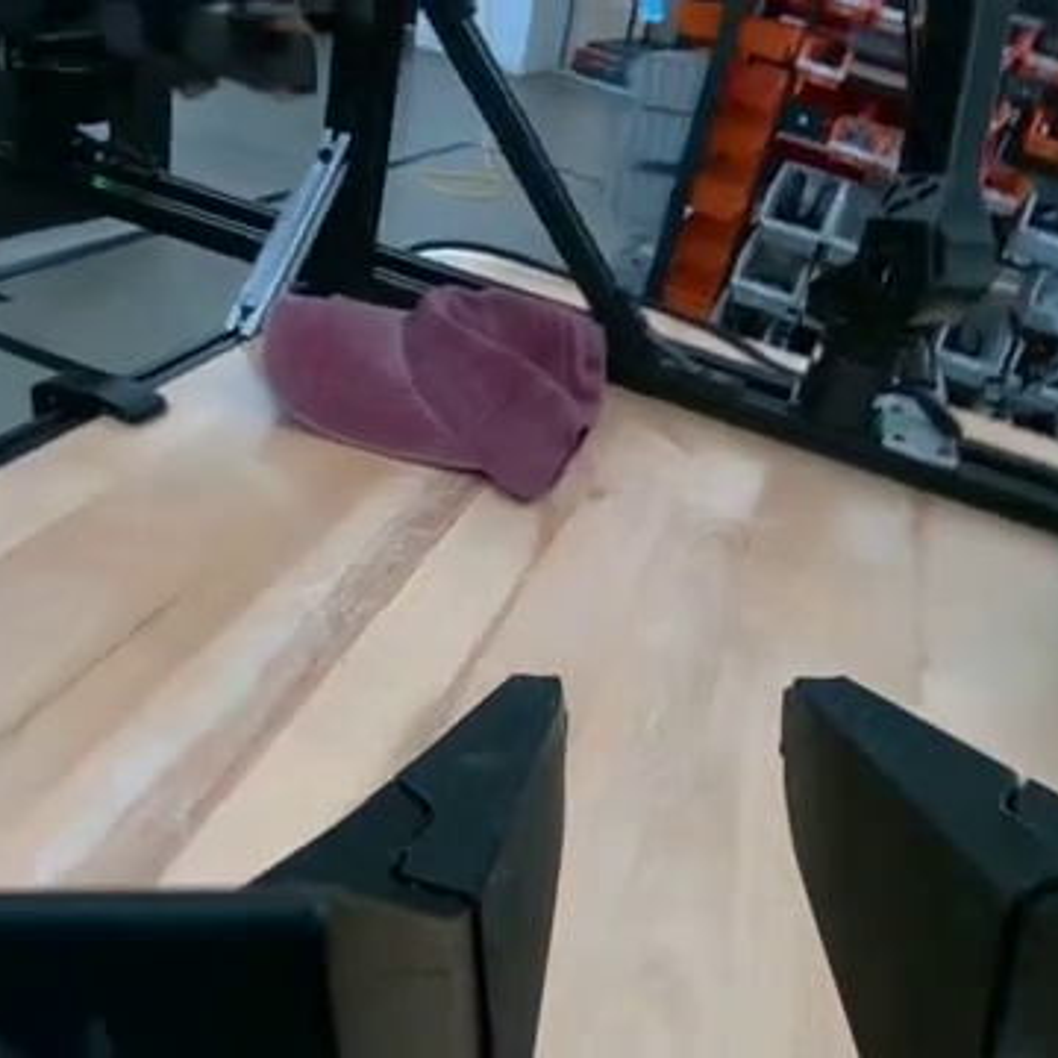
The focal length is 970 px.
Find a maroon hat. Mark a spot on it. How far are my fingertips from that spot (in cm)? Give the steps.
Where the fingertips would meet: pixel (679, 704), depth ≈ 10.9 cm
Maroon hat: pixel (454, 383), depth ≈ 51.0 cm
Ahead = object depth - fingertip depth = 51.0 - 10.9 = 40.1 cm
Right of the fingertips ≈ -8.0 cm
Down from the fingertips ≈ -10.1 cm
Straight-line distance = √(ahead² + right² + down²) = √(40.1² + (-8.0)² + (-10.1)²) = 42.1 cm
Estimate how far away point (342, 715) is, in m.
0.348
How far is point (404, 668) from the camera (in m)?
0.376
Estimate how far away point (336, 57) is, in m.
0.609
